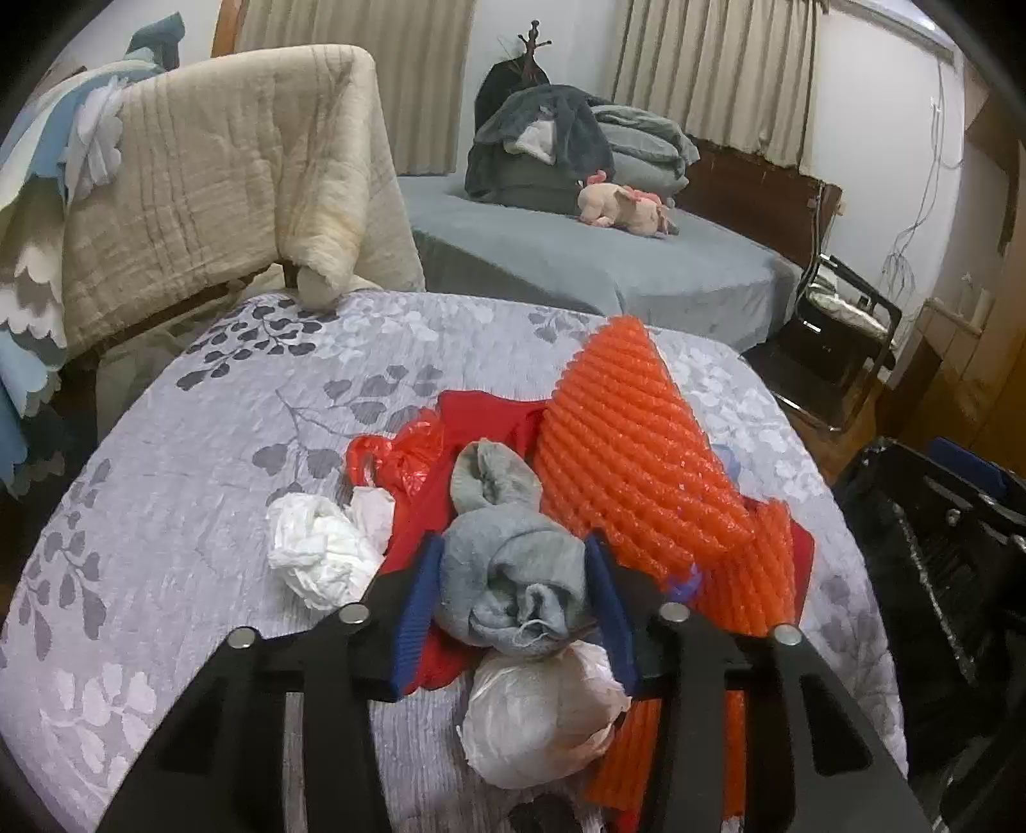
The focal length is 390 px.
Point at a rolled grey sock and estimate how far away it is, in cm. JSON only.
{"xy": [513, 584], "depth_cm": 10.5}
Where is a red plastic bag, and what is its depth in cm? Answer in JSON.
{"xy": [398, 455], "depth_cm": 16.6}
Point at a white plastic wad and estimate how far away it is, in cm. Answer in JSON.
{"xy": [546, 712], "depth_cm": 9.8}
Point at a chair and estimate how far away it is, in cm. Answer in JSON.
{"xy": [841, 339], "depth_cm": 103.8}
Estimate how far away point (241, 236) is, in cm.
30.8
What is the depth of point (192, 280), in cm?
28.8
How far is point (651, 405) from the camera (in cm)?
14.3
